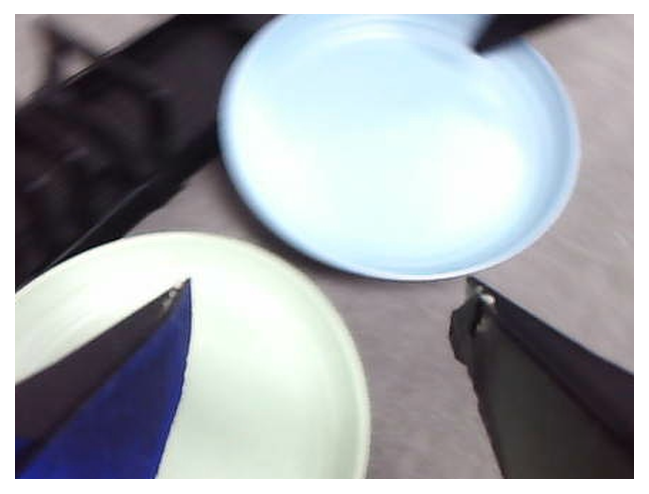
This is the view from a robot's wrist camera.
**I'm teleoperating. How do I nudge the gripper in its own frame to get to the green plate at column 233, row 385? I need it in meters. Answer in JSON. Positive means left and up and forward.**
{"left_m": 0.049, "up_m": -0.149, "forward_m": 0.159}

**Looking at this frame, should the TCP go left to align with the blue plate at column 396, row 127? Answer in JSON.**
{"value": false}

